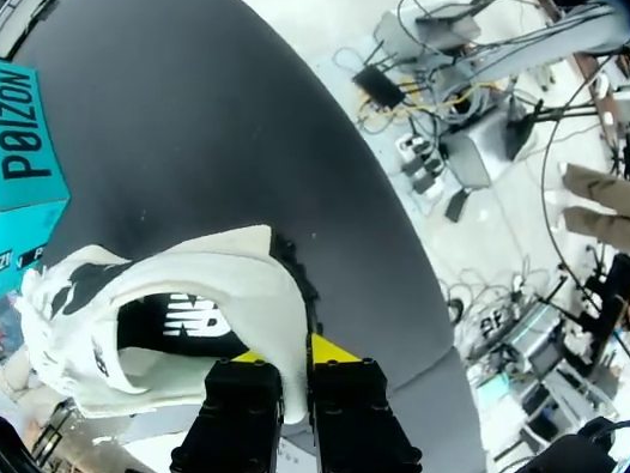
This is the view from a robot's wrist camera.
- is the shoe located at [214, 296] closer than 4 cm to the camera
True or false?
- false
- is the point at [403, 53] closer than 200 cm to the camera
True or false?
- true
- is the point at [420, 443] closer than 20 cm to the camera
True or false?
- false
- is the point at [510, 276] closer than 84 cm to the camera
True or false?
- false
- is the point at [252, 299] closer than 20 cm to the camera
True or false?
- true
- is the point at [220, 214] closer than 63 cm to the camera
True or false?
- true
